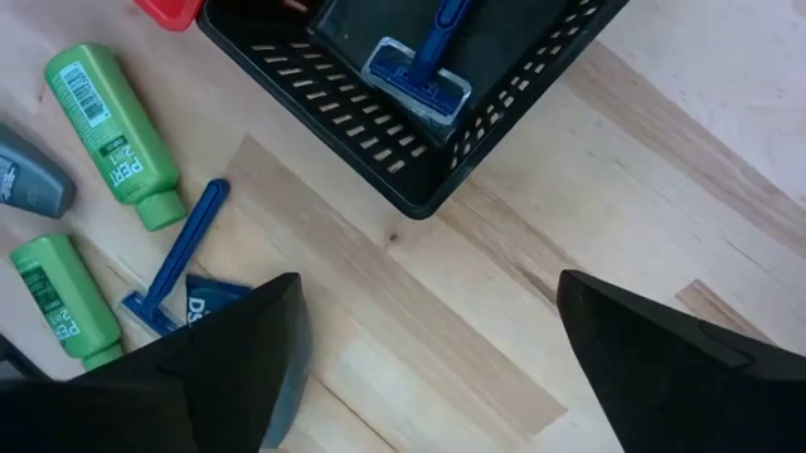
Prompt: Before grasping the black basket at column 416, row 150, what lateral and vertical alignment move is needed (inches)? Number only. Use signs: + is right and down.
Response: -0.2, -1.0

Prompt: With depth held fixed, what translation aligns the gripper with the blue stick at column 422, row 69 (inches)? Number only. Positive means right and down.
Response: -0.1, -2.2

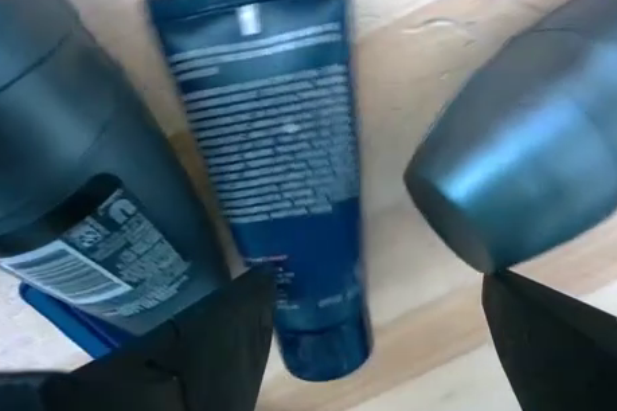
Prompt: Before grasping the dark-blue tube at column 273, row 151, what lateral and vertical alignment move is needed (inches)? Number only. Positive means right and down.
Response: -1.0, -1.3

